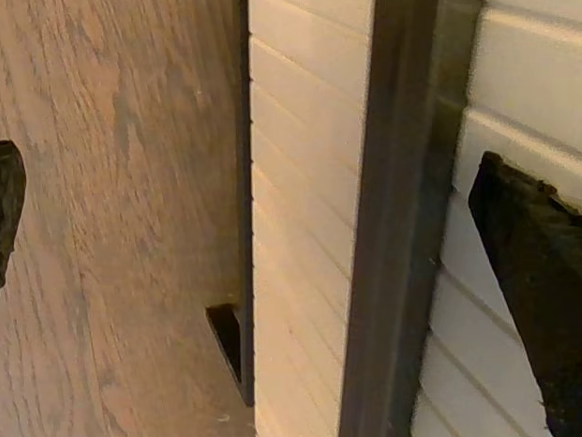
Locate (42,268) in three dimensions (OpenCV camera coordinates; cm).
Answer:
(-18.8, 3.8, 43.3)

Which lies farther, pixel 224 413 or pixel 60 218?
pixel 224 413

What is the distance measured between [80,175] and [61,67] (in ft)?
0.259

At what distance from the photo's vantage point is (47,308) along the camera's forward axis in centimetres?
44.9

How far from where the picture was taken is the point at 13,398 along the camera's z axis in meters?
0.473

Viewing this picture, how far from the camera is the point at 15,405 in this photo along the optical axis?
1.563 feet

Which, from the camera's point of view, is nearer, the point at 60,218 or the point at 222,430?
the point at 60,218

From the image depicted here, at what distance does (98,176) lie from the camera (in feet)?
1.383

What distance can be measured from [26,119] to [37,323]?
167 mm

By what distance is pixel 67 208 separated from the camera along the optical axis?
16.62 inches

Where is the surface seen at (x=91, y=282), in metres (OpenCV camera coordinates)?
(-0.158, 0.051, 0.458)

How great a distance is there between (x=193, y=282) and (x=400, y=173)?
0.368 m

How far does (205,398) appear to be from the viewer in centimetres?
57.2

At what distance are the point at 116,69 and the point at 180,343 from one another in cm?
25.1

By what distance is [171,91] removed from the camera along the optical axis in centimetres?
41.6

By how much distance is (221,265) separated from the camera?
508 mm

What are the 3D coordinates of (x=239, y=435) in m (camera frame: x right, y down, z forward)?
(-0.055, 0.222, 0.618)

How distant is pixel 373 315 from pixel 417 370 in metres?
0.021

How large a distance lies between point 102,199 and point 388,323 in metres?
0.310

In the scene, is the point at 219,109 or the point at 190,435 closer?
the point at 219,109

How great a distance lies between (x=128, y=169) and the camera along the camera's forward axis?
0.429 meters
